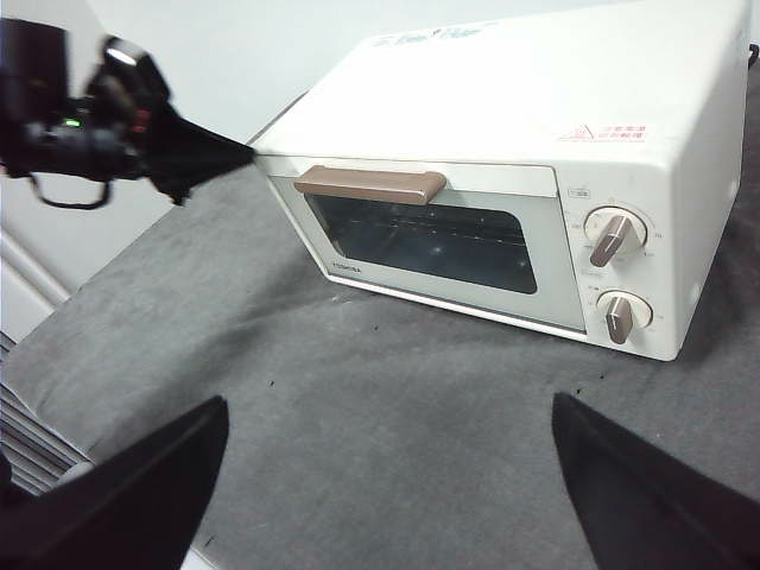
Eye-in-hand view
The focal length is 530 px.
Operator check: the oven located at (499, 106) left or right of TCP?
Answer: right
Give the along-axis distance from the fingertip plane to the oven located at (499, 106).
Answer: 30.0 centimetres
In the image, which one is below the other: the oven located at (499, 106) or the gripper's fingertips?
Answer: the gripper's fingertips
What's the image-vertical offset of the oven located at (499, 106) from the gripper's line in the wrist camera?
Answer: up 5.1 centimetres
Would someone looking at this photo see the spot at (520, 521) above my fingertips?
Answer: no
